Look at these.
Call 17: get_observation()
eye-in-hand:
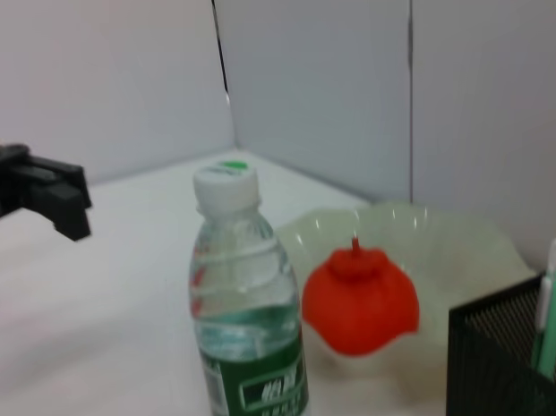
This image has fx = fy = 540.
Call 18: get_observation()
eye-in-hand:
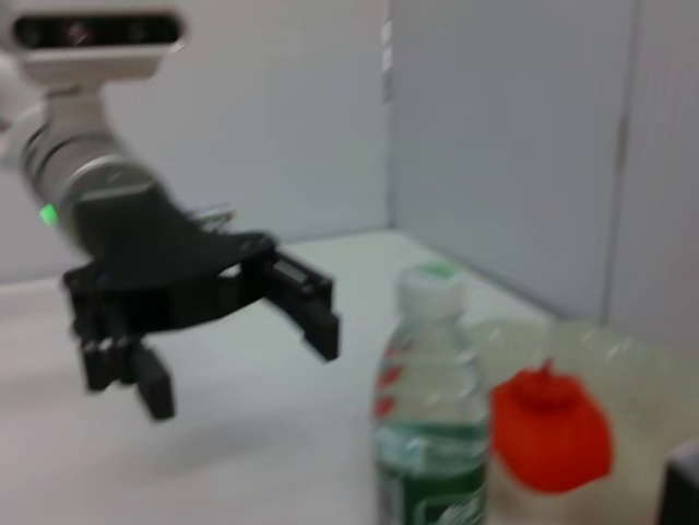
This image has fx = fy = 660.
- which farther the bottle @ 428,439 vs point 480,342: point 480,342
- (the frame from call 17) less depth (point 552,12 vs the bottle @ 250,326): bottle @ 250,326
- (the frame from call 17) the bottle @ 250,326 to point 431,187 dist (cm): 35.5
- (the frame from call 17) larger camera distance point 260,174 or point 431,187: point 260,174
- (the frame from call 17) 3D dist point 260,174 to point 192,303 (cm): 50.5
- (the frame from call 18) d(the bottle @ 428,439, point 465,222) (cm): 50.9
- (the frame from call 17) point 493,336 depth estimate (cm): 27.4
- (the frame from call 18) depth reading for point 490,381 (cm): 52.5
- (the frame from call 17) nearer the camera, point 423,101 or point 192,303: point 192,303
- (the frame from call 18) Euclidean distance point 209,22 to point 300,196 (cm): 24.5
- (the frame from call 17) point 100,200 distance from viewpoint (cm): 75.4
